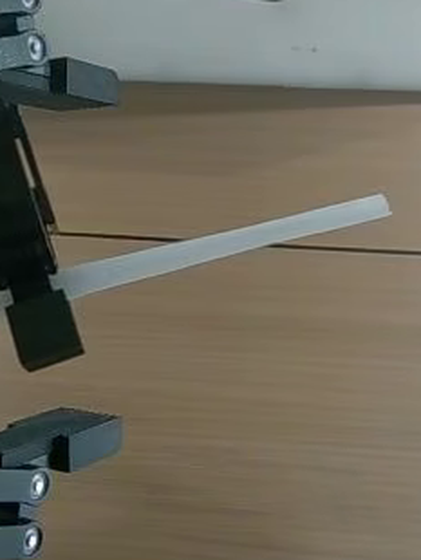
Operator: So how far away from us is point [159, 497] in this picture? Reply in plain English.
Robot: 43.3 centimetres.
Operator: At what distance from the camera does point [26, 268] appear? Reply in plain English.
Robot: The camera is 24.2 centimetres from point [26, 268].
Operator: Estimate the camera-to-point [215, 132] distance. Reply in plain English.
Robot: It's about 80.2 centimetres away.
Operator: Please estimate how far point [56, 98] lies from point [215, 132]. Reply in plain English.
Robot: Straight line: 64.8 centimetres.
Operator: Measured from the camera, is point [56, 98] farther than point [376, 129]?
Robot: no
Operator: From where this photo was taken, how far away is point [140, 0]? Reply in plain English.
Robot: Maybe 84.9 centimetres.
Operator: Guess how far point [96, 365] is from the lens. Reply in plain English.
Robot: 51.9 centimetres from the camera.
